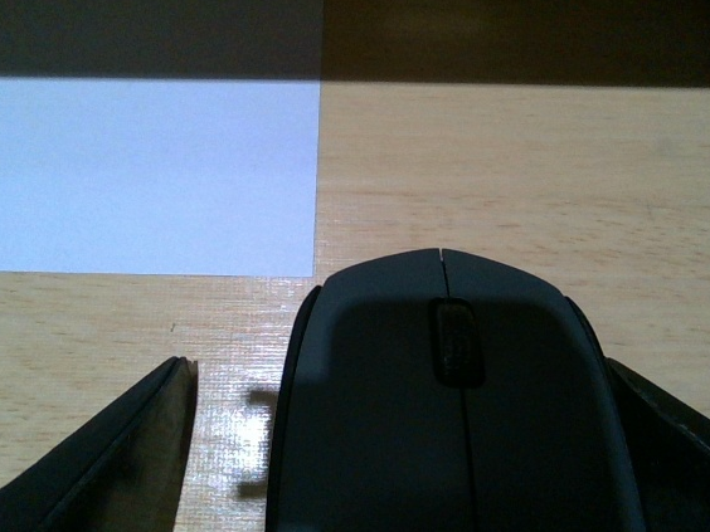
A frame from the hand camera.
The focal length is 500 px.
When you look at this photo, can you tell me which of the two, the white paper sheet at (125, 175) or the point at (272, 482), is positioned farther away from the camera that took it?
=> Of the white paper sheet at (125, 175) and the point at (272, 482), the more distant from the viewpoint is the white paper sheet at (125, 175).
